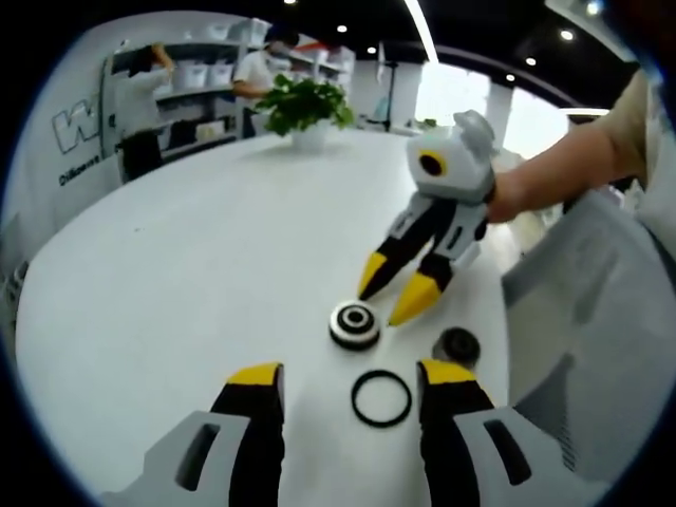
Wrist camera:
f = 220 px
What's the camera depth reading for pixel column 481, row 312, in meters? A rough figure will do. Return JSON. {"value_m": 0.21}
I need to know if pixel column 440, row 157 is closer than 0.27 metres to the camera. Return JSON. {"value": true}
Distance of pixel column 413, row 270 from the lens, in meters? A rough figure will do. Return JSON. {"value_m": 0.26}
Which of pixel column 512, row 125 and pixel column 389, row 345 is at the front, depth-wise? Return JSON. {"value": "pixel column 389, row 345"}
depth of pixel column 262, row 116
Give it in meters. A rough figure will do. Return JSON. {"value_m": 1.06}
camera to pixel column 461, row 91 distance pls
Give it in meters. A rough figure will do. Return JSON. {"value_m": 3.37}
